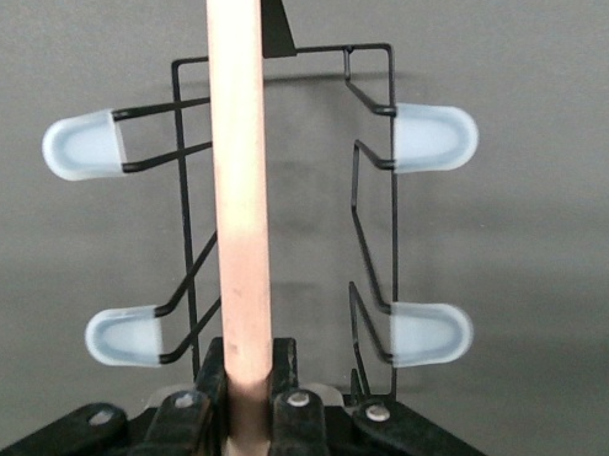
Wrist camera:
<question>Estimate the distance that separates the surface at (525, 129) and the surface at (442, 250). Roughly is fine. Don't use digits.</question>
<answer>ten centimetres</answer>
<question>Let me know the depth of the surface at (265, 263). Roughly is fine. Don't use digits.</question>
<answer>thirteen centimetres</answer>
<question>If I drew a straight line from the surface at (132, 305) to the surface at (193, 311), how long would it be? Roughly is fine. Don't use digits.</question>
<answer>five centimetres</answer>
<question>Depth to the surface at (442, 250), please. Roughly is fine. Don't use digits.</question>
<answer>thirty-four centimetres</answer>
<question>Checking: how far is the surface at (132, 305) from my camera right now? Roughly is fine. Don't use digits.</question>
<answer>thirty-six centimetres</answer>
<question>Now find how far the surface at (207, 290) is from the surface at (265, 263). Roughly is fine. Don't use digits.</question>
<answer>twenty-three centimetres</answer>
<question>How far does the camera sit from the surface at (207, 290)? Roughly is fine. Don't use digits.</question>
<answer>thirty-five centimetres</answer>
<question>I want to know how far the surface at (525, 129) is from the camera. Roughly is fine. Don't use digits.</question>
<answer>thirty-three centimetres</answer>
